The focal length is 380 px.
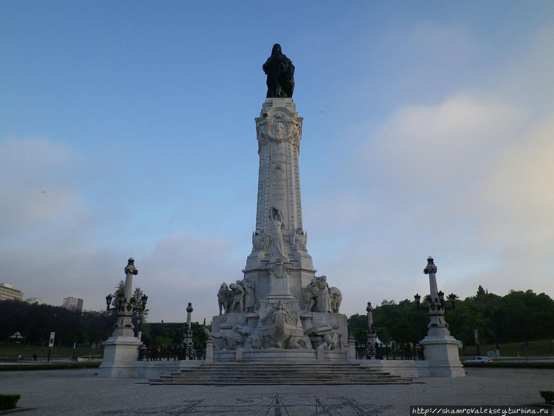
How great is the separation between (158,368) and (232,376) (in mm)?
5424

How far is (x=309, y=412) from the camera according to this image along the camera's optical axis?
8.34 meters

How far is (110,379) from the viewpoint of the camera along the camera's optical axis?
59.3ft

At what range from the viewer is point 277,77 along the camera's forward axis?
112 ft

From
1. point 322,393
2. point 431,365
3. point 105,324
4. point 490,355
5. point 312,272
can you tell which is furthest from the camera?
point 105,324

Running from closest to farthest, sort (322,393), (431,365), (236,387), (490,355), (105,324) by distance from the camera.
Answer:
1. (322,393)
2. (236,387)
3. (431,365)
4. (490,355)
5. (105,324)

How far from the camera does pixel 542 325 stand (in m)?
59.4

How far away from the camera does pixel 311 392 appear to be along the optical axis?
12.2 meters

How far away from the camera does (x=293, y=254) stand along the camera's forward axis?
26.9 metres

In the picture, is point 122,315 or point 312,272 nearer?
point 122,315

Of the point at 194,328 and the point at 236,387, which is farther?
the point at 194,328

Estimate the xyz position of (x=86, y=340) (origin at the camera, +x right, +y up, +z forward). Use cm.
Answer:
(-3692, -2565, 7431)

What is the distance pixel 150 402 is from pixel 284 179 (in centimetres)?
2126

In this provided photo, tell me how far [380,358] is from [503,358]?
115 ft

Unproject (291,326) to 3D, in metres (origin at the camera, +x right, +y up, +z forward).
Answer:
(0.82, -6.73, 21.83)

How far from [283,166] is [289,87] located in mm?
8695

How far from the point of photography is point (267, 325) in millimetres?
21578

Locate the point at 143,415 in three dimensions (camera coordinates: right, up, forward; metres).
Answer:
(-2.82, -4.37, 8.10)

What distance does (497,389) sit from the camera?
1271cm

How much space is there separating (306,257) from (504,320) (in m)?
51.1

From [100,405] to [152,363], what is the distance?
35.8ft

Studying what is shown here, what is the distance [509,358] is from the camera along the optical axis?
145ft

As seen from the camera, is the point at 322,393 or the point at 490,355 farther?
the point at 490,355
